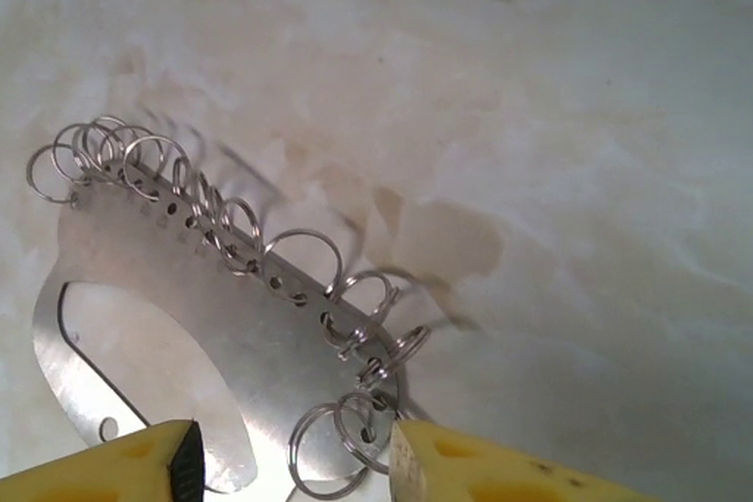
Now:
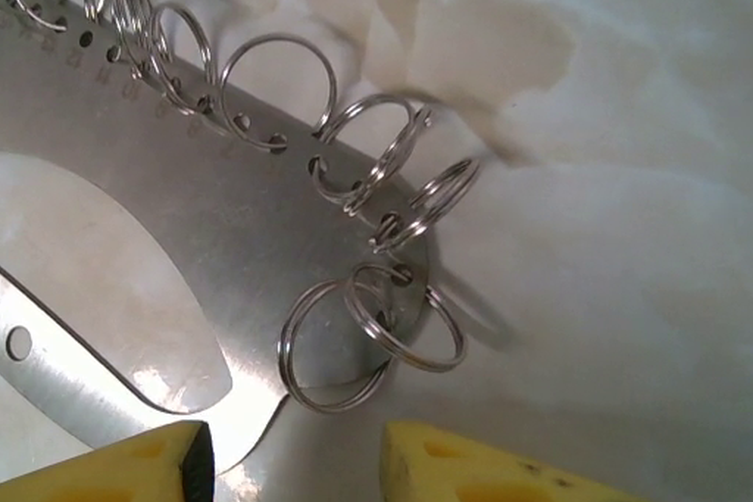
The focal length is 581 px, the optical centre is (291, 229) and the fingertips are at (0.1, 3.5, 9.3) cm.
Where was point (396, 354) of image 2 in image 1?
[369, 465]
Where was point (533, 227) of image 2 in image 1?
[472, 374]
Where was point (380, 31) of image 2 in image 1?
[375, 222]
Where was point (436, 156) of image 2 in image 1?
[410, 316]
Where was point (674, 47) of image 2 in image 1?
[569, 254]
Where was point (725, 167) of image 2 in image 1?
[603, 342]
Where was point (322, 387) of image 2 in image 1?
[321, 482]
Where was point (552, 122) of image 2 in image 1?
[488, 300]
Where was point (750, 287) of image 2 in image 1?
[618, 431]
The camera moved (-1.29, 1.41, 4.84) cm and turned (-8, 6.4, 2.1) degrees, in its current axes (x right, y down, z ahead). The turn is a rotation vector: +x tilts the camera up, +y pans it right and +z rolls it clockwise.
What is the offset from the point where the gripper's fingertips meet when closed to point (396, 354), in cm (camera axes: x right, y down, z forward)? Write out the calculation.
Same point in image 1: (369, 465)
Lens distortion: small
Without the rotation = (369, 465) rotated by (8, -6.4, -2.1) degrees = (308, 372)
Disparity in x = 308 - 396 = -88 px
Pixels from centre = 308 - 291 = 17 px
Depth = (focal length * move right - pixels from centre * move ahead) / disparity = (581 * (-1.29) - 17 * 4.84) / (-88) = (-749.49 - 82.28) / (-88) = -831.77 / (-88) = 9.5 cm
Right of the camera = (x - centre x) * depth / focal length = (396 - 291) * 9.5 / 581 = 1.7 cm
Down from the camera = (y - centre y) * depth / focal length = (354 - 229) * 9.5 / 581 = 2.0 cm
Offset = (right, down, depth) - fingertips = (1.7, 2.0, 9.5) - (0.1, 3.5, 9.3) = (1.6, -1.5, 0.2) cm
Would closing now pinch that exact spot? maybe
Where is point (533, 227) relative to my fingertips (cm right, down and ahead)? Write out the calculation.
Same point in image 1: (472, 374)
Lens distortion: small
Without the rotation = (472, 374) rotated by (8, -6.4, -2.1) degrees = (403, 282)
Disparity in x = 403 - 533 = -130 px
Pixels from centre = 403 - 291 = 112 px
Depth = (focal length * move right - pixels from centre * move ahead) / disparity = (581 * (-1.29) - 112 * 4.84) / (-130) = (-749.49 - 542.08) / (-130) = -1291.57 / (-130) = 9.9 cm
Right of the camera = (x - centre x) * depth / focal length = (533 - 291) * 9.9 / 581 = 4.1 cm
Down from the camera = (y - centre y) * depth / focal length = (227 - 229) * 9.9 / 581 = 0.0 cm
Offset = (right, down, depth) - fingertips = (4.1, 0.0, 9.9) - (0.1, 3.5, 9.3) = (4.0, -3.5, 0.6) cm
Would closing now pinch that exact spot? no
